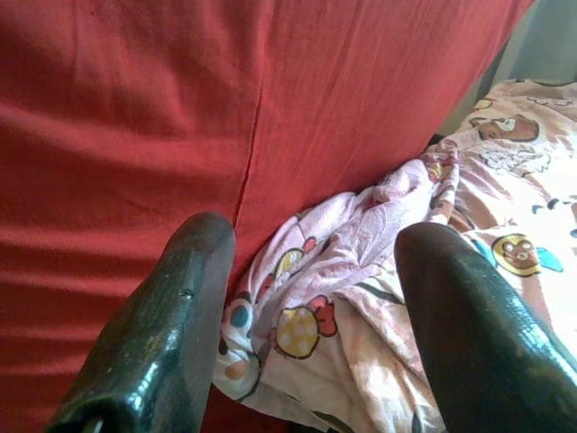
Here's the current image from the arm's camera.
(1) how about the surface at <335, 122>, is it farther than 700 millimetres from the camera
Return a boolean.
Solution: false
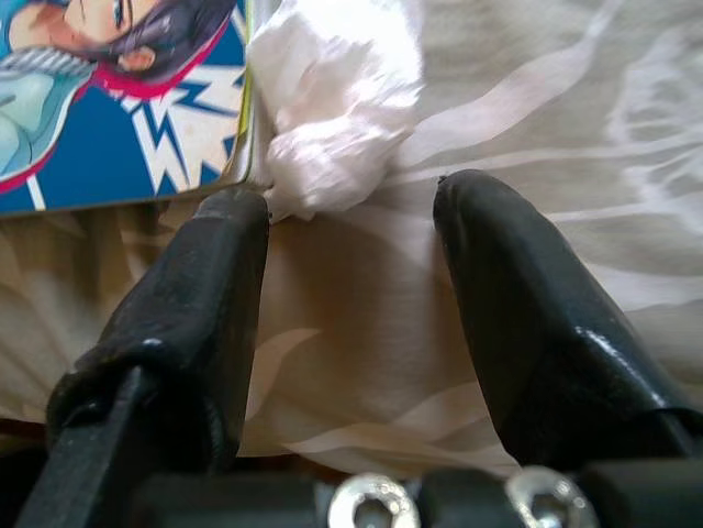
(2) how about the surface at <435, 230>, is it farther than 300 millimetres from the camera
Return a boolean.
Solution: false
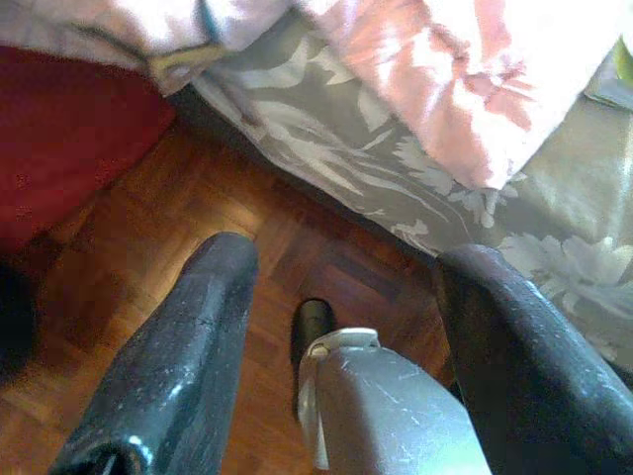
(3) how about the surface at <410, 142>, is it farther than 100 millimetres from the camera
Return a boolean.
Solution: true
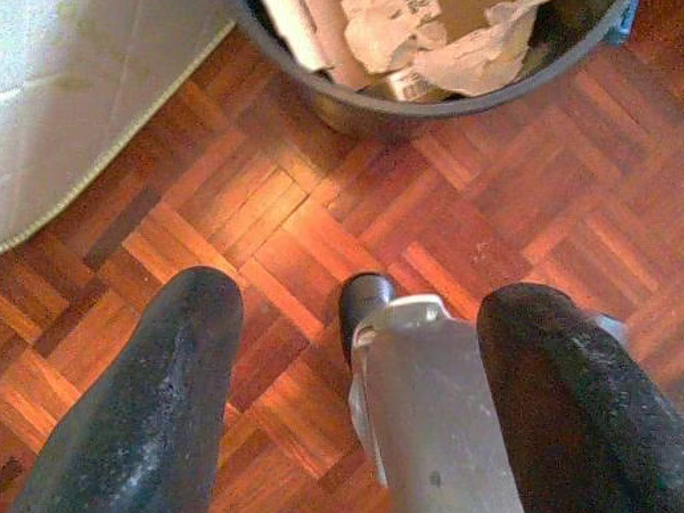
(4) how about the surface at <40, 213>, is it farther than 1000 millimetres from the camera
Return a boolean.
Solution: false
